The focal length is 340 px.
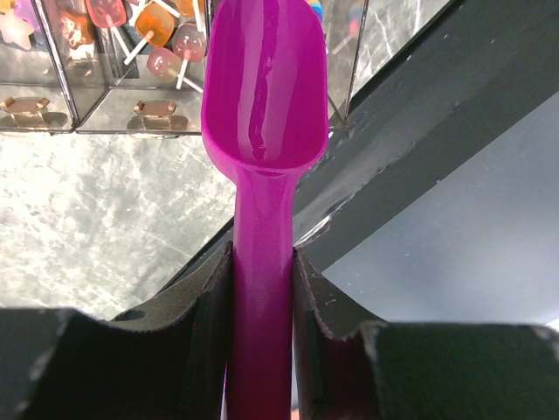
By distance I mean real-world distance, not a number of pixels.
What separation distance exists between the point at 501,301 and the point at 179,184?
1.450ft

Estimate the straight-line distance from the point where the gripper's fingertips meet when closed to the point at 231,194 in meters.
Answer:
0.171

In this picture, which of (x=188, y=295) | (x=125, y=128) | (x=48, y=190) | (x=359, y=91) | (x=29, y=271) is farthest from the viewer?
(x=29, y=271)

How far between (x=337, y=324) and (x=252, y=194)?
2.64 inches

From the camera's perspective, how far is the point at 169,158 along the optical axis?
0.931 feet

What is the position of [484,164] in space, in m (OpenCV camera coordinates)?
(0.189, -0.043, 0.310)

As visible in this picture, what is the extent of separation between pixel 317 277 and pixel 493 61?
0.809ft

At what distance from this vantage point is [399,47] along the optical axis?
0.794 feet

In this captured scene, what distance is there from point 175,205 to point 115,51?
135 mm

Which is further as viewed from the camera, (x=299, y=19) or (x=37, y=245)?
(x=37, y=245)

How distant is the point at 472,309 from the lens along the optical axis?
1.515 feet

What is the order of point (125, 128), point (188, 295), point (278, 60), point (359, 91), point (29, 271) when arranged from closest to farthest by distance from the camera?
point (188, 295) → point (278, 60) → point (125, 128) → point (359, 91) → point (29, 271)

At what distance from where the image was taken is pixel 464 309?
0.461m

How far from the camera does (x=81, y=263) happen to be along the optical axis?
354 millimetres

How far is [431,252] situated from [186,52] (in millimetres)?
317

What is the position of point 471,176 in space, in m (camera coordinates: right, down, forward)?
(0.181, -0.034, 0.318)

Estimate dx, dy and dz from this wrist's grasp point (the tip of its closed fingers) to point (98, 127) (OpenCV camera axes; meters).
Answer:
(-0.102, -0.069, 0.055)

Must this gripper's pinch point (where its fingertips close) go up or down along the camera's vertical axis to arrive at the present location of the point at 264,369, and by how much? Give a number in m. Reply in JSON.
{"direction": "down", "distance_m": 0.034}

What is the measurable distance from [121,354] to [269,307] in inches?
2.94

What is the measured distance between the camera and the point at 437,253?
38.3 cm

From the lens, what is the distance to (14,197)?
0.966 feet

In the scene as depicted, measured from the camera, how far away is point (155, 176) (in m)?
0.293

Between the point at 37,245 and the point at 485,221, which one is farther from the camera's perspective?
the point at 485,221

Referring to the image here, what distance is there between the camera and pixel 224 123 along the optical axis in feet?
0.458

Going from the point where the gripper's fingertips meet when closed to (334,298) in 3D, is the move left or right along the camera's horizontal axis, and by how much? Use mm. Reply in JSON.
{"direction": "right", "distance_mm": 20}

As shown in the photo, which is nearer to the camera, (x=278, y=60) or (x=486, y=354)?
(x=486, y=354)

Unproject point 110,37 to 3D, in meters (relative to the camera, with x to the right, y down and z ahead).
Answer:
(-0.108, -0.113, 0.218)
